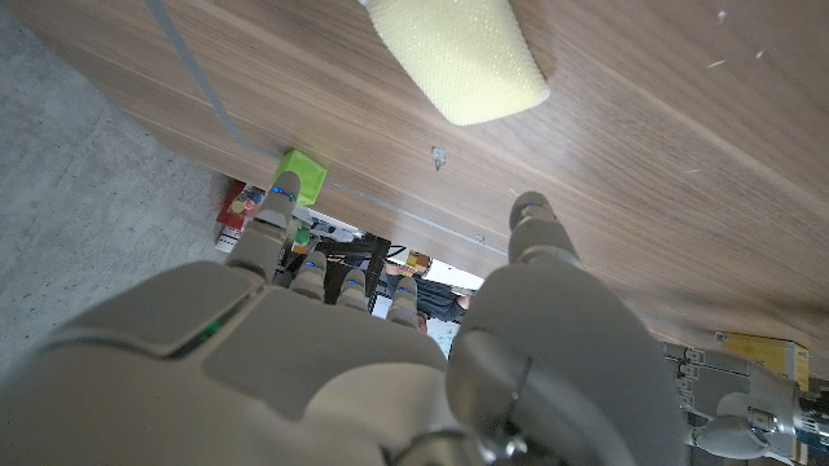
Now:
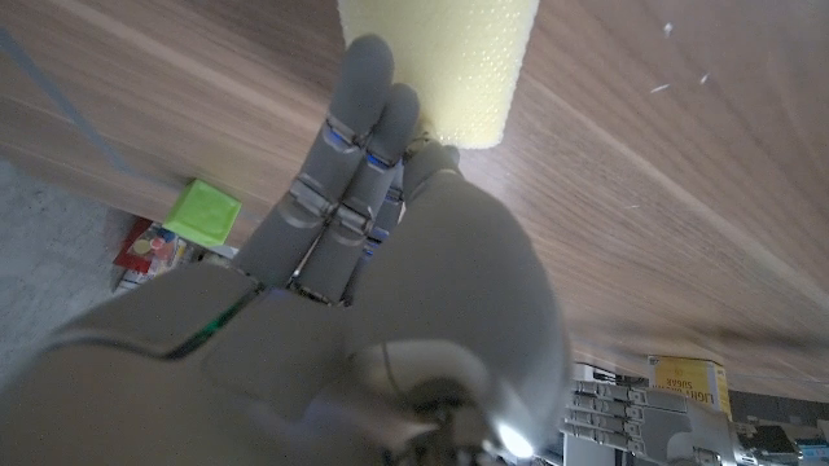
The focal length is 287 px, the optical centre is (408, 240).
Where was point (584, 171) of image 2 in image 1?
[643, 138]
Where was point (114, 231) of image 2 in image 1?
[216, 193]
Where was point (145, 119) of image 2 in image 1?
[266, 102]
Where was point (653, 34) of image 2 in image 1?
[707, 19]
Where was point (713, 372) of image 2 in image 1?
[792, 353]
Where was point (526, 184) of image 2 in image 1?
[586, 150]
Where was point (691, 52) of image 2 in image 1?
[744, 32]
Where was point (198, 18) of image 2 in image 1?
[326, 26]
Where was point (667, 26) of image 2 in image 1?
[721, 13]
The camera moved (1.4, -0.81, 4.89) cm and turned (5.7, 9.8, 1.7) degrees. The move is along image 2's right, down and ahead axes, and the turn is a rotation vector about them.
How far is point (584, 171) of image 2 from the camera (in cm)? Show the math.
Match in image 1: (643, 138)
Lens distortion: small
With the camera's turn undone = (643, 138) rotated by (-5.7, -9.8, -1.7) degrees = (563, 173)
Parallax in x = 563 - 584 = -21 px
Pixels from centre = 563 - 408 = 155 px
Depth = (focal length * move right - pixels from centre * move ahead) / parallax = (287 * 1.4 - 155 * 4.89) / (-21) = (401.8 - 757.95) / (-21) = -356.15 / (-21) = 17.0 cm
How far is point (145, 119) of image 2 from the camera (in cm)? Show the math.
Match in image 1: (266, 102)
Lens distortion: small, but non-square pixels can throw off triangulation
Estimated depth ≈ 24.7 cm
